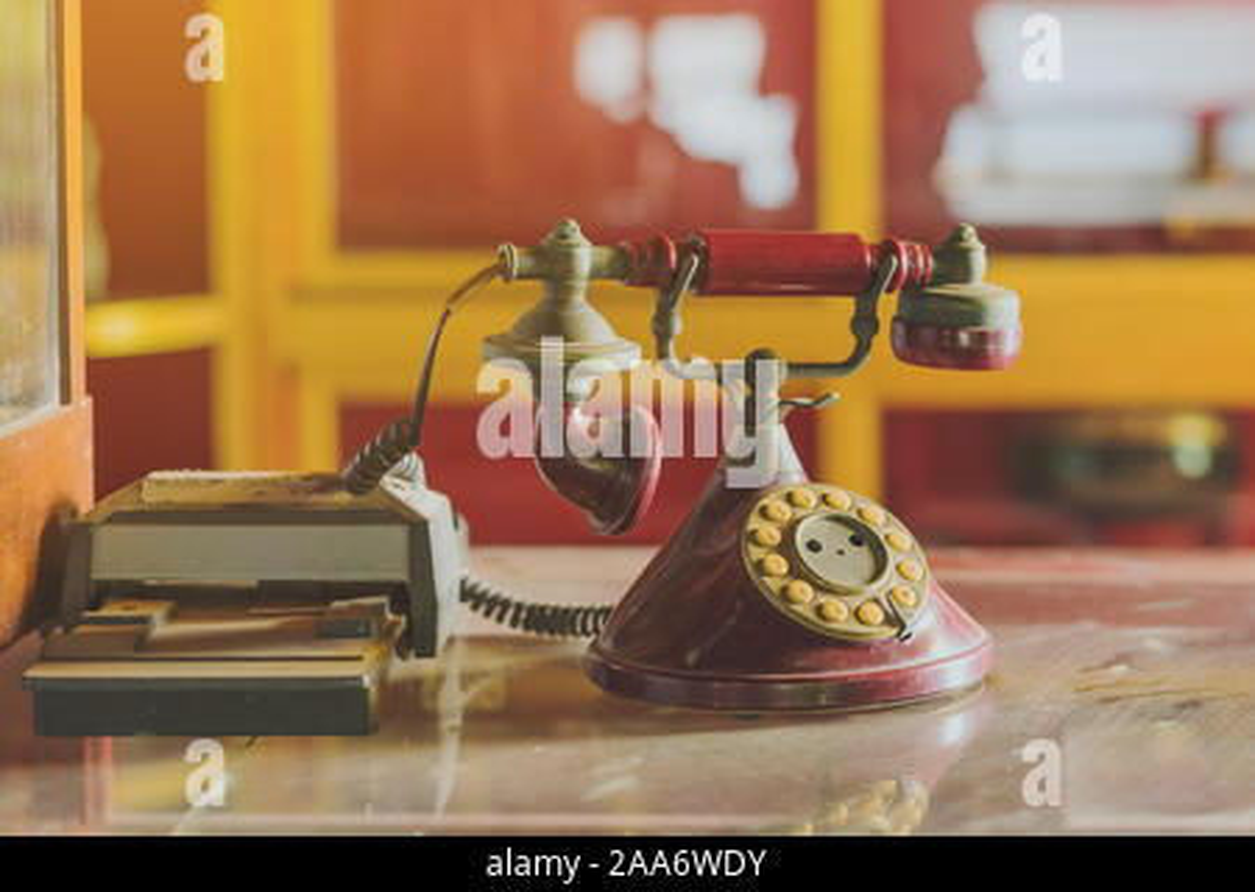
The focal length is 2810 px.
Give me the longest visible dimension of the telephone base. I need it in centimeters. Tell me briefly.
Roughly 15.6cm at its longest.
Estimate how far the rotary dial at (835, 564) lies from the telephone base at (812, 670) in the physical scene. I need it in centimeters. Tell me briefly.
Best guess: 5.4cm.
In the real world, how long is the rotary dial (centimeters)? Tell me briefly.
Roughly 8.0cm at its longest.
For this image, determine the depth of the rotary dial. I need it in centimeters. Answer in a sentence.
I'd say 113.9cm.
